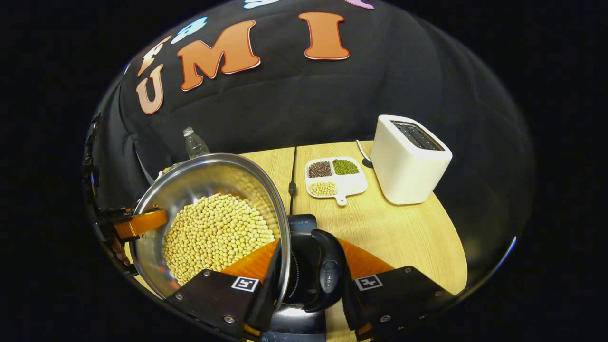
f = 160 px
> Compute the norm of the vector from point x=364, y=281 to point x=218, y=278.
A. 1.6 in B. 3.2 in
B
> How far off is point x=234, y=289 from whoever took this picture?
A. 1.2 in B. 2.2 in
B
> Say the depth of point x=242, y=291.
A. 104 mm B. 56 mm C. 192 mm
B
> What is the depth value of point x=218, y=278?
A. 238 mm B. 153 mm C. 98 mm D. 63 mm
D
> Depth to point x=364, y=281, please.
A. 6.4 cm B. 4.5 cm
A
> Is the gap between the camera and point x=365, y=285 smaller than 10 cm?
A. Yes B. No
A
